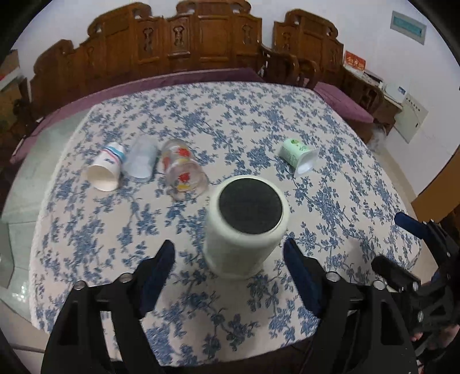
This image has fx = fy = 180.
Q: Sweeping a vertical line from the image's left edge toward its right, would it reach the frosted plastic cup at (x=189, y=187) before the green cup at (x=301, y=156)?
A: yes
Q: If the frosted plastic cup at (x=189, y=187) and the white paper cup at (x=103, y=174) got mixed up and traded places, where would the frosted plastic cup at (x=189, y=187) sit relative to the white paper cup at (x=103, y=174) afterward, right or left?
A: left
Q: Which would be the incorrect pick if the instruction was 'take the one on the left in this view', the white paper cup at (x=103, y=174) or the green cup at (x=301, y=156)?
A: the green cup
